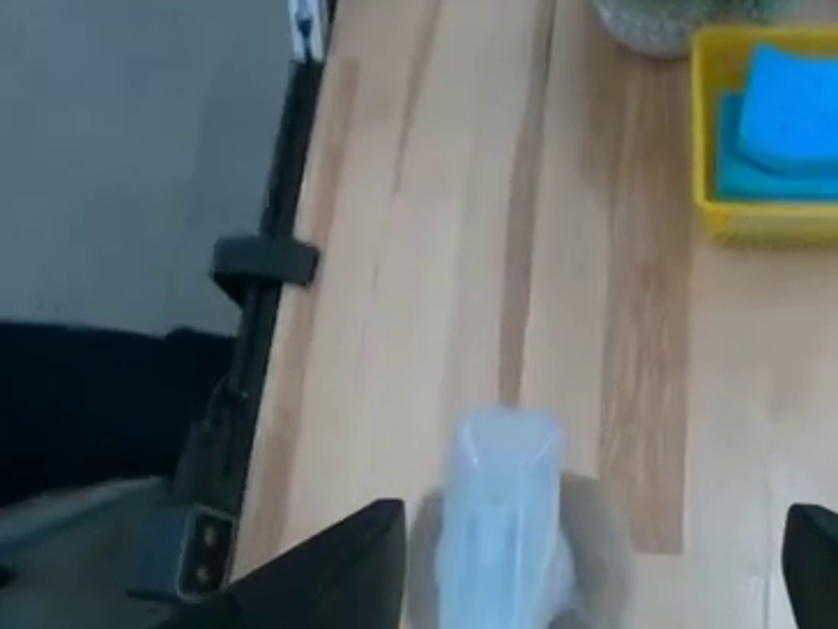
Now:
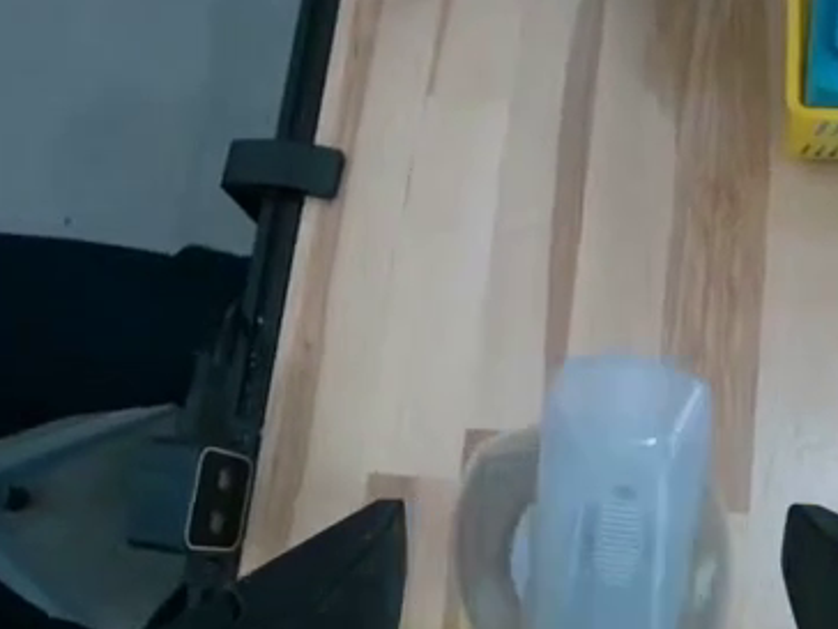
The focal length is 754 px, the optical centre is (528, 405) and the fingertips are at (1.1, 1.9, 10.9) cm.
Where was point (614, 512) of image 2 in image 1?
[490, 514]
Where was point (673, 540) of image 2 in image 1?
[531, 533]
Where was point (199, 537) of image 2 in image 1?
[188, 587]
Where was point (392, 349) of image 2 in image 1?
[361, 416]
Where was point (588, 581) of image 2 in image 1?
[472, 568]
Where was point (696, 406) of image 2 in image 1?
[558, 439]
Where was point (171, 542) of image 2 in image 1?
[164, 591]
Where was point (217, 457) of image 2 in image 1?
[204, 516]
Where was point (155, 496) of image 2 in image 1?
[149, 551]
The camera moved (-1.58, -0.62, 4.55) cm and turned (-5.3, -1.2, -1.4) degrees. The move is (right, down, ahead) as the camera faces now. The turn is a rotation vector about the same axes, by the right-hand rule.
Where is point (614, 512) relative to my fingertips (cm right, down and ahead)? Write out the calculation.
Same point in image 1: (490, 514)
Lens distortion: small
With the camera's turn undone = (490, 514) rotated by (5.3, 1.2, 1.4) degrees = (504, 443)
Shift in x = 504 - 614 = -110 px
Pixels from centre = 504 - 528 = -24 px
Depth = (focal length * move right - pixels from centre * move ahead) / shift = (754 * (-1.58) - (-24) * 4.55) / (-110) = (-1191.32 - (-109.2)) / (-110) = -1082.12 / (-110) = 9.8 cm
Right of the camera = (x - centre x) * depth / focal length = (614 - 528) * 9.8 / 754 = 1.1 cm
Down from the camera = (y - centre y) * depth / focal length = (512 - 405) * 9.8 / 754 = 1.4 cm
From the fingertips = (right, down, depth) - fingertips = (1.1, 1.4, 9.8) - (1.1, 1.9, 10.9) = (0.0, -0.5, -1.1) cm
Between the fingers? yes
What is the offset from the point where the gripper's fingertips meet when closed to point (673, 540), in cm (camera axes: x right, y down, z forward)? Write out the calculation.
Same point in image 1: (531, 533)
Lens distortion: small
With the camera's turn undone = (531, 533) rotated by (5.3, 1.2, 1.4) degrees = (544, 462)
Shift in x = 544 - 673 = -129 px
Pixels from centre = 544 - 528 = 16 px
Depth = (focal length * move right - pixels from centre * move ahead) / shift = (754 * (-1.58) - 16 * 4.55) / (-129) = (-1191.32 - 72.8) / (-129) = -1264.12 / (-129) = 9.8 cm
Right of the camera = (x - centre x) * depth / focal length = (673 - 528) * 9.8 / 754 = 1.9 cm
Down from the camera = (y - centre y) * depth / focal length = (540 - 405) * 9.8 / 754 = 1.8 cm
From the fingertips = (right, down, depth) - fingertips = (1.9, 1.8, 9.8) - (1.1, 1.9, 10.9) = (0.8, -0.1, -1.1) cm
Between the fingers? yes
